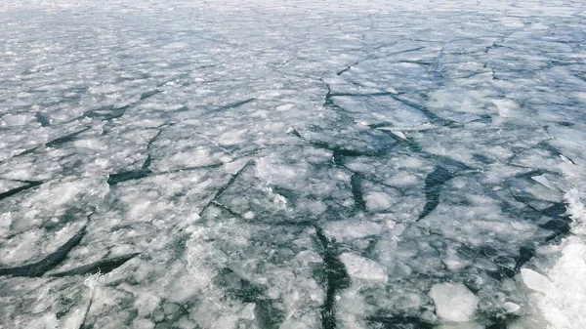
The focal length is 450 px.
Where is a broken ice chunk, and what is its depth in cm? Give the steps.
Pixel: (453, 302)
Edges: (430, 290), (473, 311)
Size in pixels = sqrt((473 - 430)^2 + (311 - 290)^2) = 48 px
Physical size ≈ 45.0 cm
Distance = focal length * physical size / size in pixels = 450 * 45.0 / 48 = 421.9 cm
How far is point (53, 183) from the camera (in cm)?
614.1
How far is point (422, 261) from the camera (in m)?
4.66
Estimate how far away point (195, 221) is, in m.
5.32
